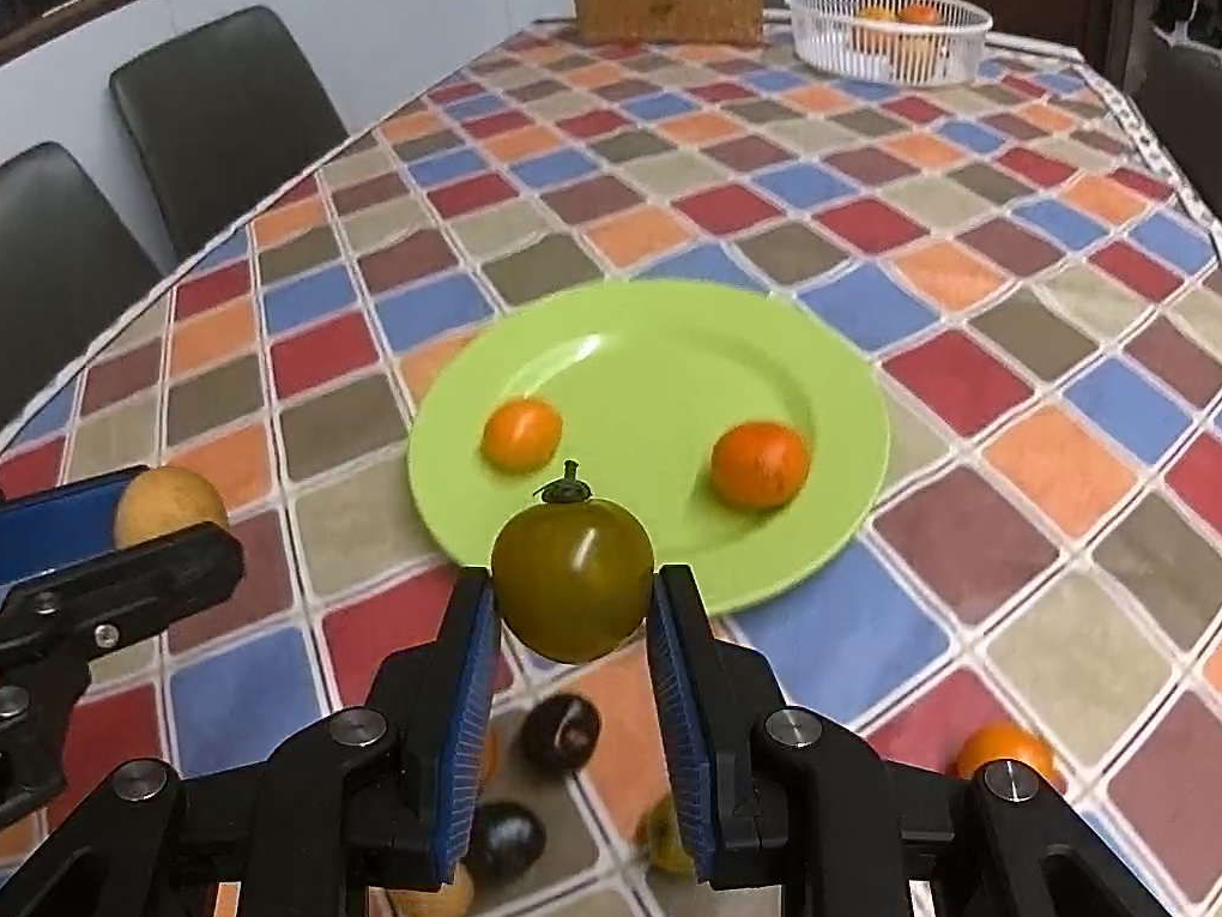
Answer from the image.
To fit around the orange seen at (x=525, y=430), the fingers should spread 3.3 cm.
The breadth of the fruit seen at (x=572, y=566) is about 2.7 cm.
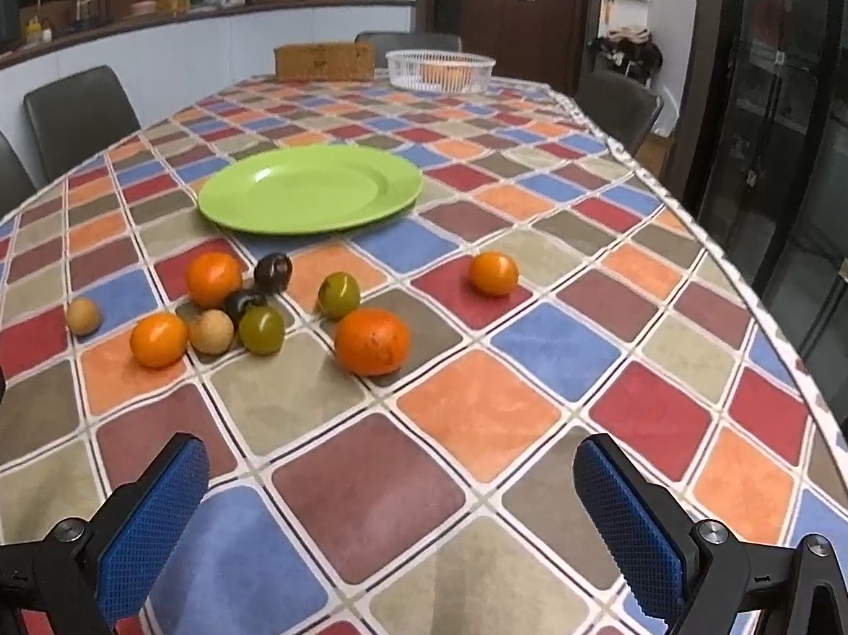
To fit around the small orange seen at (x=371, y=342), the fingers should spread 3.9 cm.
